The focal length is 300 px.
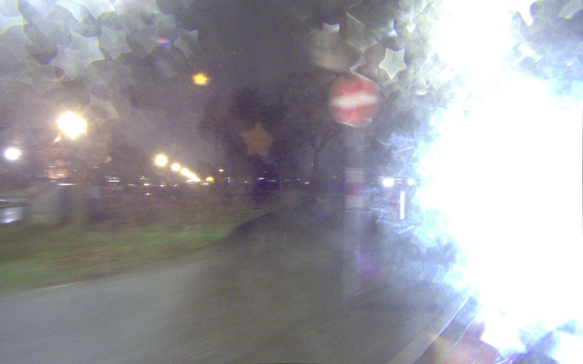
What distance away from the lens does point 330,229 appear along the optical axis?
31.5 feet

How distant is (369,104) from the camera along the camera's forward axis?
3.58m

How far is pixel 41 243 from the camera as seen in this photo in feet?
21.5

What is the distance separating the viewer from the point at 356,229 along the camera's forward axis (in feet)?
31.1

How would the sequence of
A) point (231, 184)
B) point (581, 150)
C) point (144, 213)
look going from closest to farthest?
point (144, 213) < point (231, 184) < point (581, 150)

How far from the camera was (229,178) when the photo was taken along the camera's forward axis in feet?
110

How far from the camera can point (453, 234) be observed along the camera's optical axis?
27.5 ft

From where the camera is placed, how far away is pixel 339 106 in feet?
12.8

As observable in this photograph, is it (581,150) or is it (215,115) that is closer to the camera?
(215,115)

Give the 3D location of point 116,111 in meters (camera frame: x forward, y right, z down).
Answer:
(8.74, -4.97, -1.88)

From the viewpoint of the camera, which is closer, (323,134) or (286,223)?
(286,223)

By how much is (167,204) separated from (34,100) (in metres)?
10.1

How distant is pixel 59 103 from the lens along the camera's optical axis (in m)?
8.04

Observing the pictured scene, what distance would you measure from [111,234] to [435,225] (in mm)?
9731

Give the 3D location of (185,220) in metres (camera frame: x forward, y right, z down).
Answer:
(10.17, -3.43, 1.36)

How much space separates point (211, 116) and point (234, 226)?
1983 centimetres

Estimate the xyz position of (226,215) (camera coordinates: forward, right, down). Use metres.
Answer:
(12.13, -2.46, 1.43)

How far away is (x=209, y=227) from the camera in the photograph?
9.06 m

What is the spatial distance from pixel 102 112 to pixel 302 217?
7.67 metres

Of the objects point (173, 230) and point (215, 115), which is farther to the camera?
point (215, 115)

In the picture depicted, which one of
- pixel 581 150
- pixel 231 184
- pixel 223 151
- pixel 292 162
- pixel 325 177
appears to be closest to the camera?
pixel 292 162

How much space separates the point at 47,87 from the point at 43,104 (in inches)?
17.5

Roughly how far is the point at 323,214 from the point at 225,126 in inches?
782
